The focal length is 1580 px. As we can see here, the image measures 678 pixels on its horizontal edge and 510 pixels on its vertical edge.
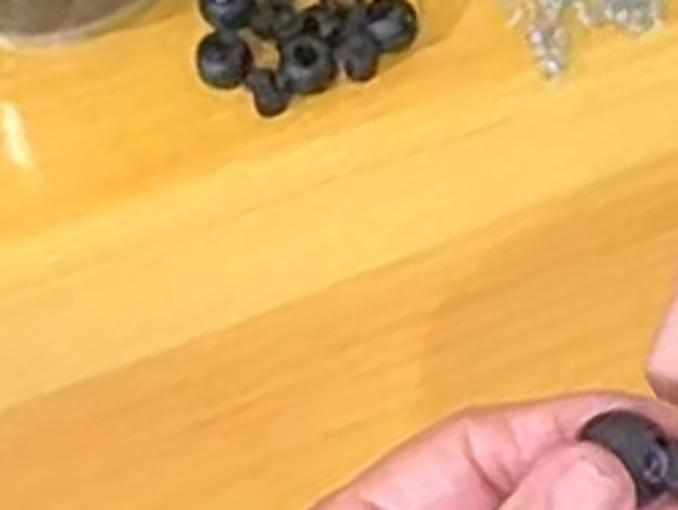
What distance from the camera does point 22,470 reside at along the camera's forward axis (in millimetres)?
435

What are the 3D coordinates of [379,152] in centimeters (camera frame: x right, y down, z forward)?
(1.2, -3.1, 48.1)

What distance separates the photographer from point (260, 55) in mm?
495

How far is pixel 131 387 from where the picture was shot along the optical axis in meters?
0.449

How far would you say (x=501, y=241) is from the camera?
18.13 inches

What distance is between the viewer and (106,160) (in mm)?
492

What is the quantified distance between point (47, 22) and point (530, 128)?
0.150 m

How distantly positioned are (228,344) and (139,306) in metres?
0.029

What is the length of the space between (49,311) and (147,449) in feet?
0.170

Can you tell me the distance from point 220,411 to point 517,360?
84 mm

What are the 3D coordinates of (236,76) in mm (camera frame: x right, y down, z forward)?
(-31, -54, 490)

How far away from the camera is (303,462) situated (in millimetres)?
436

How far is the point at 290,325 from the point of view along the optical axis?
457mm

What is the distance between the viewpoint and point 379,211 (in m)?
0.472

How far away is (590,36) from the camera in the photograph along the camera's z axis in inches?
19.23

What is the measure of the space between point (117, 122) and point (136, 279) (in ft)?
0.190

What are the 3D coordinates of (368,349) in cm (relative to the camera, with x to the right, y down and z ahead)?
(0.9, 2.7, 45.1)
